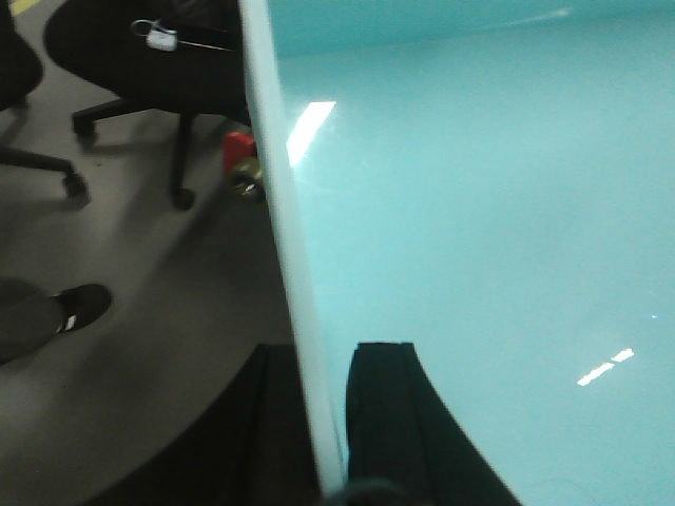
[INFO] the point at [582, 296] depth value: 20.9 cm
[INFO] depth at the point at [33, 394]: 107.5 cm
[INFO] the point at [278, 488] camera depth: 7.6 cm
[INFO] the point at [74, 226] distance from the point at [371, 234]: 135.8 cm
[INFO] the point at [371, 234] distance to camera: 21.1 cm
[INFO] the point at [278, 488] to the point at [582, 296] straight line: 17.2 cm
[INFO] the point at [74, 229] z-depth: 137.9 cm
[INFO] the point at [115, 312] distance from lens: 127.4 cm
